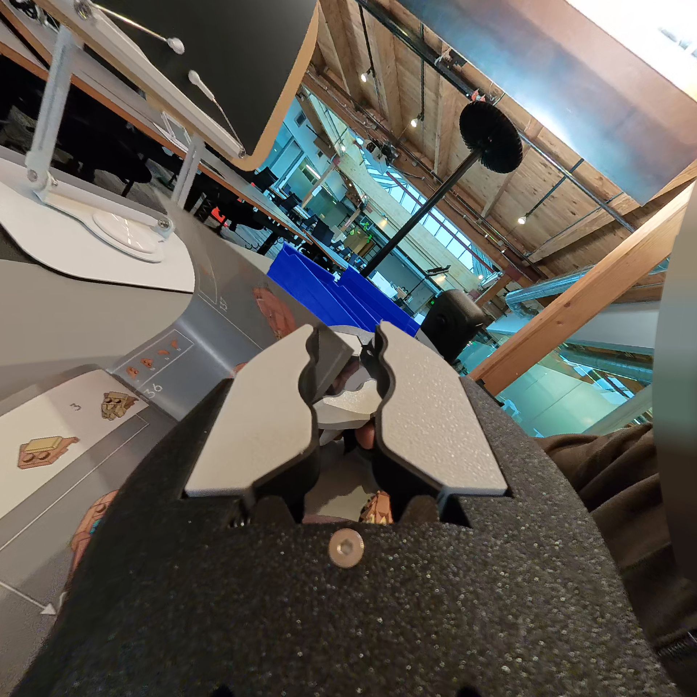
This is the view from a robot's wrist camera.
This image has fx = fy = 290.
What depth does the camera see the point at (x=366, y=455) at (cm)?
37.7 centimetres
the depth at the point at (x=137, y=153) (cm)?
168.3 centimetres
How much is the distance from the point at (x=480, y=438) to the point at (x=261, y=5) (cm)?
50.2 centimetres
